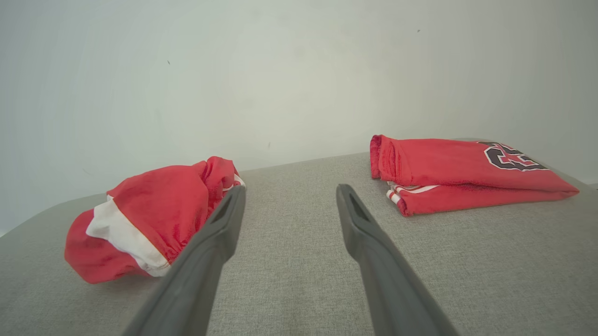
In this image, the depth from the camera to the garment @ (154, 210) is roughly 25 cm.
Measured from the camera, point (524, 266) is 19 cm away.
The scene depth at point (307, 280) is 21 cm.
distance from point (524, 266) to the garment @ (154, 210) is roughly 36 cm
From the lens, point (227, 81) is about 55 cm away.
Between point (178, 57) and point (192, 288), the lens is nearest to point (192, 288).
